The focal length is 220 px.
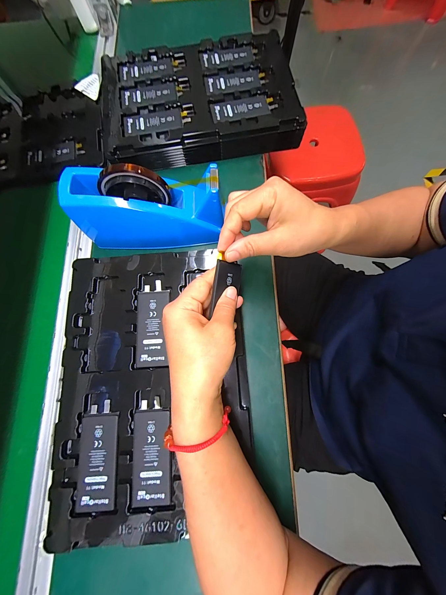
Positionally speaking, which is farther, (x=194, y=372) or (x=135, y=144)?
(x=135, y=144)

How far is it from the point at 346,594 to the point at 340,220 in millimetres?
307

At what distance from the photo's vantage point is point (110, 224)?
1.004 ft

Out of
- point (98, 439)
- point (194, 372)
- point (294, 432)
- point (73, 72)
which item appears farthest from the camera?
point (73, 72)

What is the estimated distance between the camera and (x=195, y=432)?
0.173m

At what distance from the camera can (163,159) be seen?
37.8cm

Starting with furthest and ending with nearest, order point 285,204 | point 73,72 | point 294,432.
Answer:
point 73,72, point 294,432, point 285,204

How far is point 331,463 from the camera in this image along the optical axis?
15.67 inches

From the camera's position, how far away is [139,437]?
25.9cm

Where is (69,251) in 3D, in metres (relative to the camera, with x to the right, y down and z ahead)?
(-0.261, -0.078, 0.374)

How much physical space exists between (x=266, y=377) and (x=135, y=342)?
18.7cm

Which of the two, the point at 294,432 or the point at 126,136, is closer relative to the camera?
the point at 126,136

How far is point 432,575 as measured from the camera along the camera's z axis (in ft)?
0.460

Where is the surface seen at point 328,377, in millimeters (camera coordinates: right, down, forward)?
(161, 123, 336)

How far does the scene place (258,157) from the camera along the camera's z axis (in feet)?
1.304

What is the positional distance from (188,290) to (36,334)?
25.53 inches

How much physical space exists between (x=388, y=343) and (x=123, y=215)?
35.8cm

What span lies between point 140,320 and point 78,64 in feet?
2.272

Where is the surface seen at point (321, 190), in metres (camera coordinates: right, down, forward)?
(0.321, -0.346, 0.713)

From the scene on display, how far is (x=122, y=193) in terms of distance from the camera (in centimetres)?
29.1

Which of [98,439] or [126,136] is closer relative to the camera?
[98,439]

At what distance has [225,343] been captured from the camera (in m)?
0.186

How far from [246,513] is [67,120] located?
661mm
